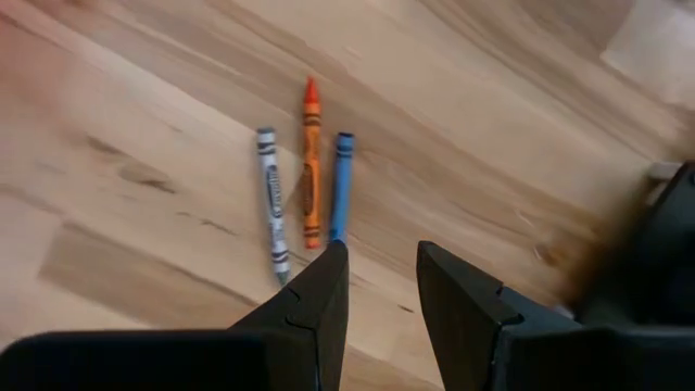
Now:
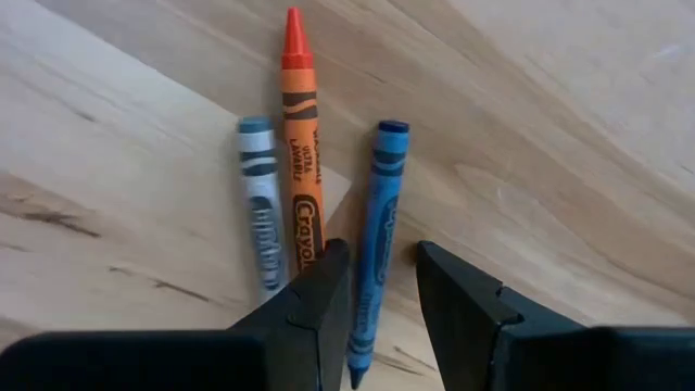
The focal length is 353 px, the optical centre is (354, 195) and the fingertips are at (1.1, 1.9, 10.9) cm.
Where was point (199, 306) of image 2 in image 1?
[227, 236]
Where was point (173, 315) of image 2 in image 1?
[211, 242]
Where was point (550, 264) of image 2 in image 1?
[427, 211]
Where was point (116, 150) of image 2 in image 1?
[190, 146]
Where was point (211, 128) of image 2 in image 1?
[241, 135]
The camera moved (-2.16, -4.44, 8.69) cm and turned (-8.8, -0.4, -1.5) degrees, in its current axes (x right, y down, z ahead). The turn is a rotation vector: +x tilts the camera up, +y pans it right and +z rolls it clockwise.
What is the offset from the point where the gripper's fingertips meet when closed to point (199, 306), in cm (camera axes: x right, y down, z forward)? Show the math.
Same point in image 1: (227, 236)
Lens distortion: small
Corrected for the turn = (227, 236) rotated by (8.8, 0.4, 1.5) degrees = (230, 178)
Parallax in y = 178 - 306 = -128 px
Pixels from centre = 178 - 195 = -17 px
Depth = (focal length * move down - pixels from centre * move ahead) / parallax = (353 * (-4.44) - (-17) * 8.69) / (-128) = (-1567.32 - (-147.73)) / (-128) = -1419.59 / (-128) = 11.1 cm
Right of the camera = (x - centre x) * depth / focal length = (199 - 354) * 11.1 / 353 = -4.9 cm
Down from the camera = (y - centre y) * depth / focal length = (306 - 195) * 11.1 / 353 = 3.5 cm
From the fingertips = (right, down, depth) - fingertips = (-4.9, 3.5, 11.1) - (1.1, 1.9, 10.9) = (-6.0, 1.6, 0.2) cm
Between the fingers? no
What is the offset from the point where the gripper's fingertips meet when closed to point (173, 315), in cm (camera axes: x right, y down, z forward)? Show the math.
Same point in image 1: (211, 242)
Lens distortion: small
Corrected for the turn = (211, 242) rotated by (8.8, 0.4, 1.5) degrees = (214, 184)
Parallax in y = 184 - 315 = -131 px
Pixels from centre = 184 - 195 = -11 px
Depth = (focal length * move down - pixels from centre * move ahead) / parallax = (353 * (-4.44) - (-11) * 8.69) / (-131) = (-1567.32 - (-95.59)) / (-131) = -1471.73 / (-131) = 11.2 cm
Right of the camera = (x - centre x) * depth / focal length = (173 - 354) * 11.2 / 353 = -5.7 cm
Down from the camera = (y - centre y) * depth / focal length = (315 - 195) * 11.2 / 353 = 3.8 cm
From the fingertips = (right, down, depth) - fingertips = (-5.7, 3.8, 11.2) - (1.1, 1.9, 10.9) = (-6.8, 1.9, 0.3) cm
Between the fingers? no
